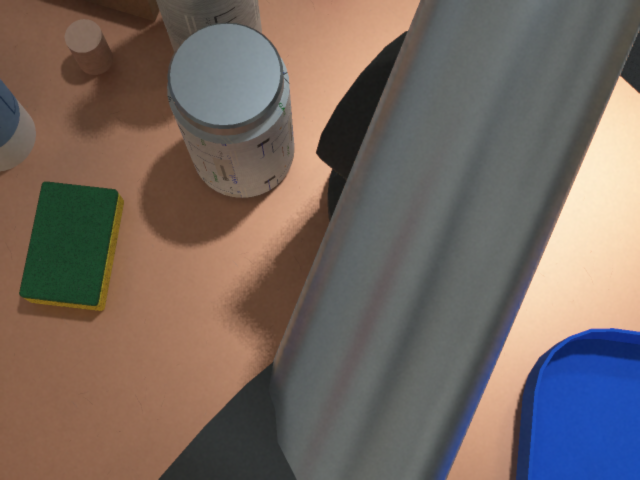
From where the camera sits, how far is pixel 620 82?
730 mm

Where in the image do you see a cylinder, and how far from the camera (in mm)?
[89,46], 695 mm

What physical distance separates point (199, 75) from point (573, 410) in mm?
363

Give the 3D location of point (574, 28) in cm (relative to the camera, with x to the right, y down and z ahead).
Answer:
(8.7, -7.3, 30.5)

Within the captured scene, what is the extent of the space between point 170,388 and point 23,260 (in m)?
0.15

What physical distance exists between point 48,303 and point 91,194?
89 millimetres

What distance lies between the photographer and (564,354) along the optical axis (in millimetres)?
670

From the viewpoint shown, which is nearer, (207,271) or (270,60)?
(270,60)

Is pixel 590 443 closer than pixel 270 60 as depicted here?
No

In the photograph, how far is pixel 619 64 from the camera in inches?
12.68

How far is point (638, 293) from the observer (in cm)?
68.5

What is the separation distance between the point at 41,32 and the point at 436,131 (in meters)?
0.53

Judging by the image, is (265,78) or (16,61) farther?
(16,61)

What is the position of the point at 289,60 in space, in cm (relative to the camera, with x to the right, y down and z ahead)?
(-2.5, -14.9, 73.6)

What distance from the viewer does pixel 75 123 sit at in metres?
0.72

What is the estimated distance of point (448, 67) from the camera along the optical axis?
31.2cm

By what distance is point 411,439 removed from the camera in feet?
1.04

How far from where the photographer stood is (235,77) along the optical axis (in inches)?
22.69
